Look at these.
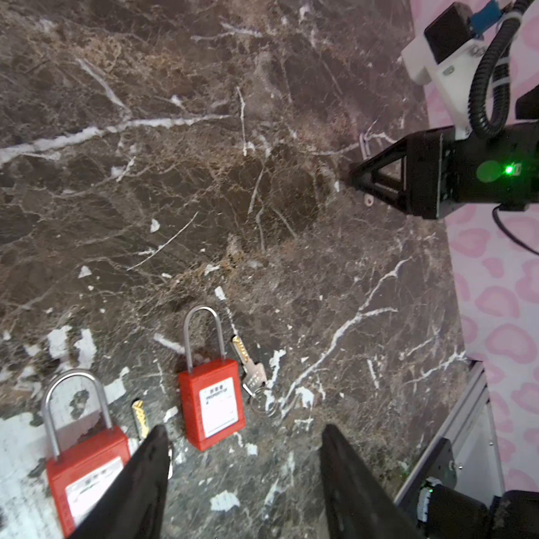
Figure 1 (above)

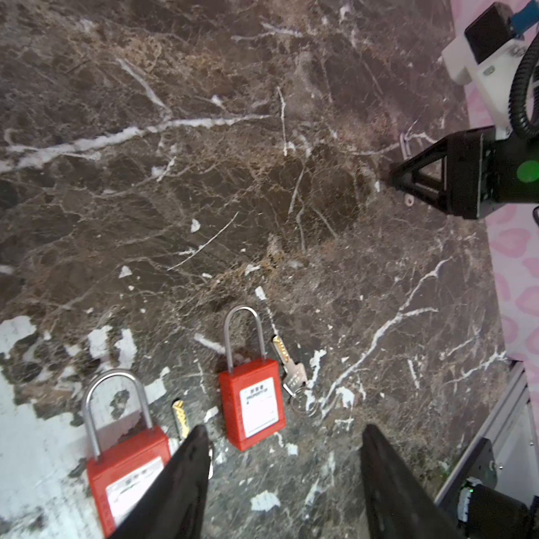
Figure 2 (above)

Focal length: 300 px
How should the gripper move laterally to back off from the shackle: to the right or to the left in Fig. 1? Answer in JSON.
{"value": "right"}
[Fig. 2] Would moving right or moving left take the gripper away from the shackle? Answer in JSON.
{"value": "right"}
